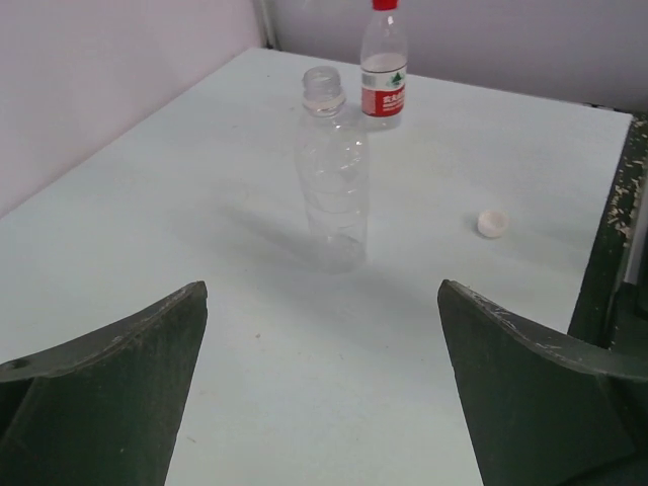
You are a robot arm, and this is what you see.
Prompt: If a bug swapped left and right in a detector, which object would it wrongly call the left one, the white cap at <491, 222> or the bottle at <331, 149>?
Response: the white cap

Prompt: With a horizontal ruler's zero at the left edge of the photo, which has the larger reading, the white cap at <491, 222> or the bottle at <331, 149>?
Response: the white cap

